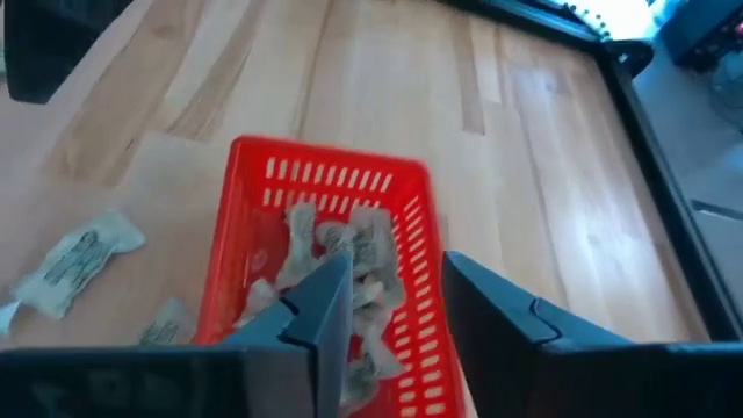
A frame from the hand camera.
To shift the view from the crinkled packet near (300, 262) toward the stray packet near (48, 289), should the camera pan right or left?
Left.
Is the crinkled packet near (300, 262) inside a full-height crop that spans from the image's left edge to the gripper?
Yes.
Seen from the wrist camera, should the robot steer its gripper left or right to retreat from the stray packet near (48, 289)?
Right.
